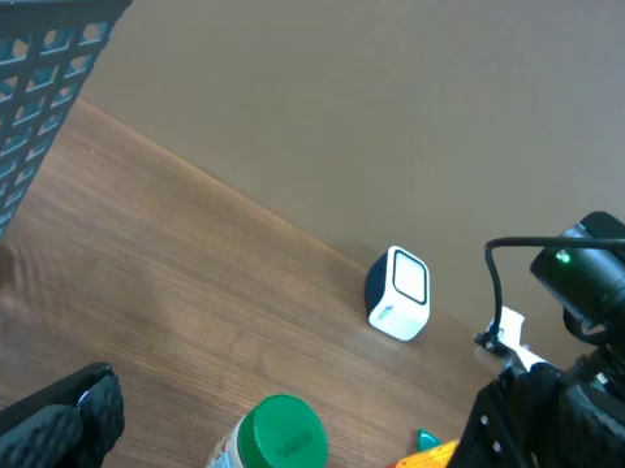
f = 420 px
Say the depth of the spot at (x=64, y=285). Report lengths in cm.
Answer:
39.4 cm
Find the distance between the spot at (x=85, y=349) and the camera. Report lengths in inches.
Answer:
14.2 in
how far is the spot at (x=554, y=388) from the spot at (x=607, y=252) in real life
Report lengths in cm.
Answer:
24.9 cm
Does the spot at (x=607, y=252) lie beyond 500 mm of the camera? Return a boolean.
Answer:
false
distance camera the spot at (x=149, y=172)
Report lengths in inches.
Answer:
23.5 in
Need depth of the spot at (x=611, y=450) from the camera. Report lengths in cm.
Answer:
6.6 cm
